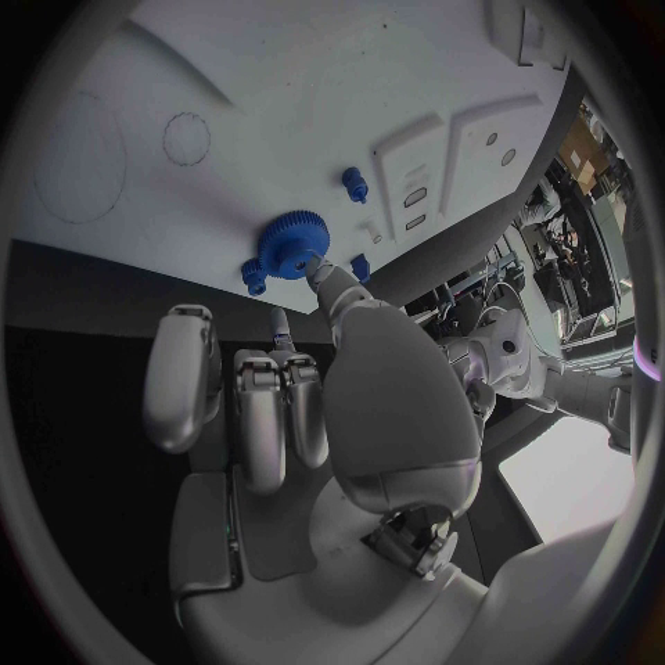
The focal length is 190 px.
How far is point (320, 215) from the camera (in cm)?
13.6
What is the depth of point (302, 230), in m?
0.127
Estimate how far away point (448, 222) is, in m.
0.204
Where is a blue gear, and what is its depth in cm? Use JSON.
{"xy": [287, 245], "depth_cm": 13.2}
